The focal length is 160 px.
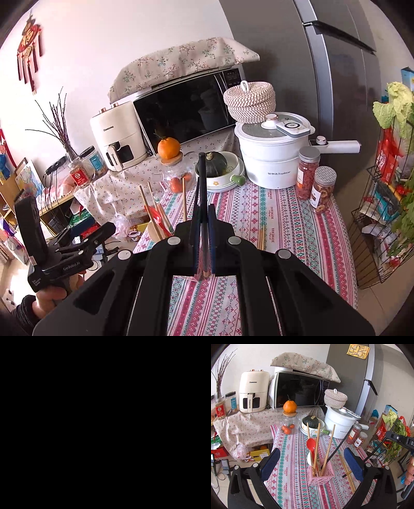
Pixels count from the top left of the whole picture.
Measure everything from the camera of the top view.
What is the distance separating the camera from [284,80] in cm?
54.0

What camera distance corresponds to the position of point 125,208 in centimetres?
73.1

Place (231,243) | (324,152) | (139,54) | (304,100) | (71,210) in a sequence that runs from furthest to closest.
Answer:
(71,210) > (139,54) > (304,100) > (324,152) > (231,243)

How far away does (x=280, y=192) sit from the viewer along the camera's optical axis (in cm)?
44.4

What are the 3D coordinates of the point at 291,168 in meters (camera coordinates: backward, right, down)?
(-0.389, 0.237, -0.008)

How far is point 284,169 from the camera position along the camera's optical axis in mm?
393

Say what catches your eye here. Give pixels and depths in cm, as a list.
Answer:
- black chopstick (202,197): 12.8 cm

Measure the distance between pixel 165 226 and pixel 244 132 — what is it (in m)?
0.32

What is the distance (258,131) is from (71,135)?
3.539 feet

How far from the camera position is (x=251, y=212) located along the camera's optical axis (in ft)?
1.38

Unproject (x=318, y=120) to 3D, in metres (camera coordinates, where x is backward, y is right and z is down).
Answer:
(-0.468, 0.435, -0.192)

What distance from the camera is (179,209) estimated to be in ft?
1.68

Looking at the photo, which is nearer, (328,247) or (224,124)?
(328,247)

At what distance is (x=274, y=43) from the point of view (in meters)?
0.46

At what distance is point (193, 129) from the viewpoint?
0.64 metres

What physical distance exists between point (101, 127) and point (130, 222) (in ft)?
1.57

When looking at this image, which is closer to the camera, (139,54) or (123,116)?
(123,116)

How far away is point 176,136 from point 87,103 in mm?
650
